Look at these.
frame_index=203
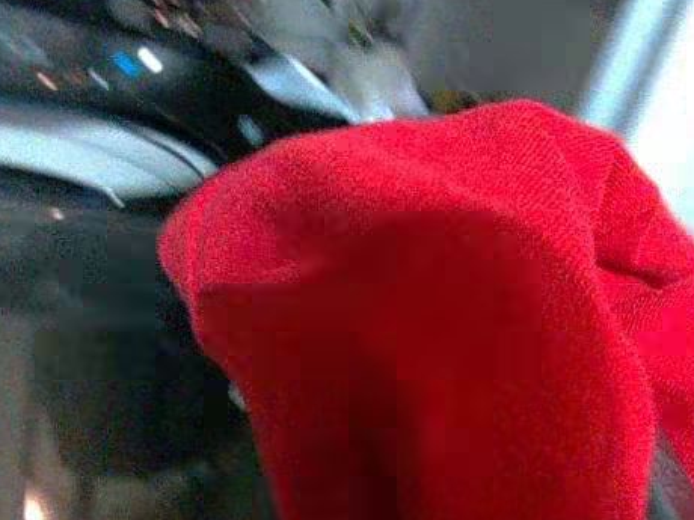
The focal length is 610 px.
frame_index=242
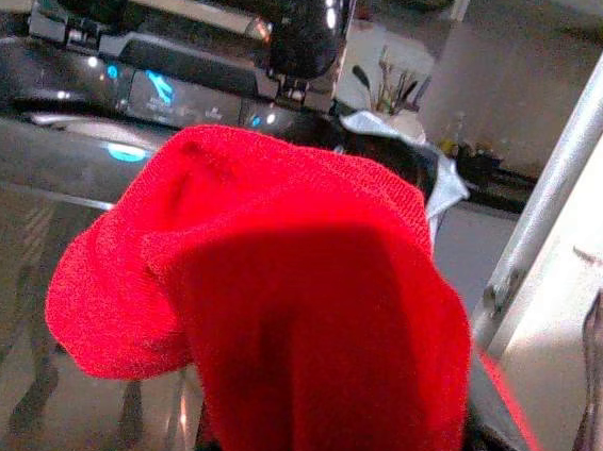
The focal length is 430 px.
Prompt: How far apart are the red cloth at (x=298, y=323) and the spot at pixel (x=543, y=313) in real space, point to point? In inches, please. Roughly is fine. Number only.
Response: 16

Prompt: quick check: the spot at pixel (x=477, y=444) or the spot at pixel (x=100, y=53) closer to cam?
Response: spot at pixel (x=477, y=444)

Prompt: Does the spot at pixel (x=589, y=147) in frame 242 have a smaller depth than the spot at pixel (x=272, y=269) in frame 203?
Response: no

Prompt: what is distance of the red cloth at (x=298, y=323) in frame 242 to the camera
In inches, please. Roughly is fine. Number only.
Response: 2

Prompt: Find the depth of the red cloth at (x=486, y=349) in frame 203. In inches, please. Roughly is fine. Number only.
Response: 2

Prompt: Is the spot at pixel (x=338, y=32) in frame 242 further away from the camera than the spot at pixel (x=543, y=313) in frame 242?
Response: yes

